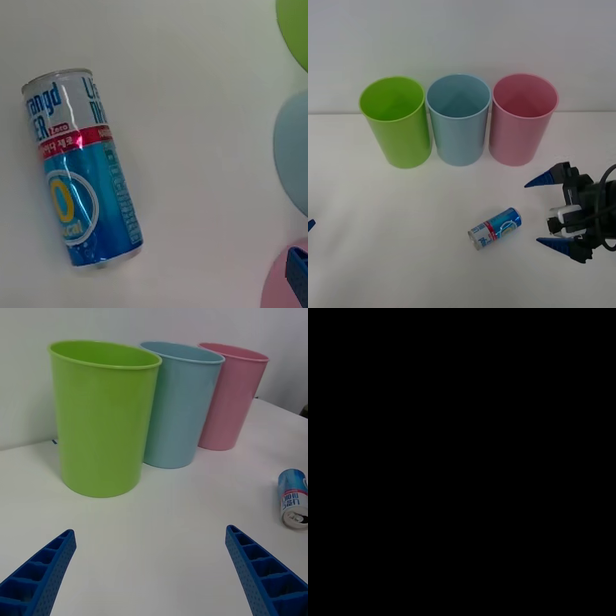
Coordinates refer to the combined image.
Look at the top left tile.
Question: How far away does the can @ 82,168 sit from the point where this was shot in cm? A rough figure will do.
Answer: 26 centimetres

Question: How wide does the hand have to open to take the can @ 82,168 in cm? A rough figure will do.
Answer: 5 centimetres

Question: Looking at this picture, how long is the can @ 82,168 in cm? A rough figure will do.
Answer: 13 centimetres

